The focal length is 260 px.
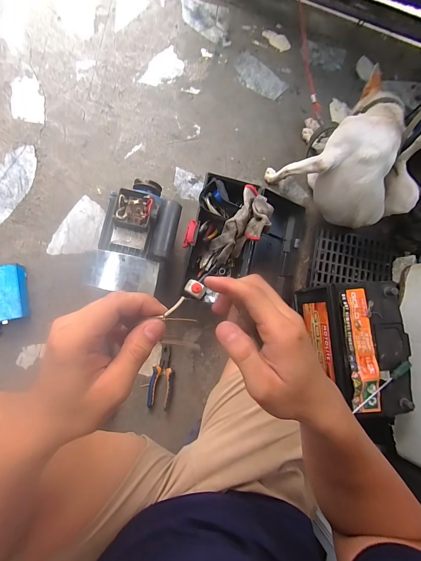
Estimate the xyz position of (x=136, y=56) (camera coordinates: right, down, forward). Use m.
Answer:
(-0.253, -0.750, 0.860)

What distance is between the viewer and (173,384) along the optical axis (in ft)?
2.51

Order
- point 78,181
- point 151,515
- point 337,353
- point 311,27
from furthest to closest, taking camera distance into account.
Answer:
point 311,27
point 78,181
point 337,353
point 151,515

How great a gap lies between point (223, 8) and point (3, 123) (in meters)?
0.86

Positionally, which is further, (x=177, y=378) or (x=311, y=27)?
(x=311, y=27)

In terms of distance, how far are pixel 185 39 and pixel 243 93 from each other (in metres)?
0.28

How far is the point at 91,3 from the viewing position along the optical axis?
847mm

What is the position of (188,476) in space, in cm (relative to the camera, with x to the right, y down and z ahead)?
(-3.8, 32.0, 42.7)

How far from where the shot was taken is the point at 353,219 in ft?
2.52

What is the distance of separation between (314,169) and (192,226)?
0.36 m

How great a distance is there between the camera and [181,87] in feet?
2.88

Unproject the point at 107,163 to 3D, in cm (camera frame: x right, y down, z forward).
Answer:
(-32.8, -36.9, 80.2)

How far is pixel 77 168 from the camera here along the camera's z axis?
2.567 ft

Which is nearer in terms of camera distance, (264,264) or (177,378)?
(177,378)

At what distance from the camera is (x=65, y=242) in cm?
75.9

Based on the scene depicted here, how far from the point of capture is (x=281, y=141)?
91.6 centimetres

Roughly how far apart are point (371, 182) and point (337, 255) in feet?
0.81

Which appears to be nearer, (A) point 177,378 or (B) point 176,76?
(A) point 177,378

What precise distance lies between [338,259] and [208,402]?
0.60 metres

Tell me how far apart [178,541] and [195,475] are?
136 mm

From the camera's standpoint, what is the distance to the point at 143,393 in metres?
0.74

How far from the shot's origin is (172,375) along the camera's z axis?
0.76 meters

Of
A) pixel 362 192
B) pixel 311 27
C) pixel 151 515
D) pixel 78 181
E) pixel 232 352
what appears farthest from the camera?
pixel 311 27
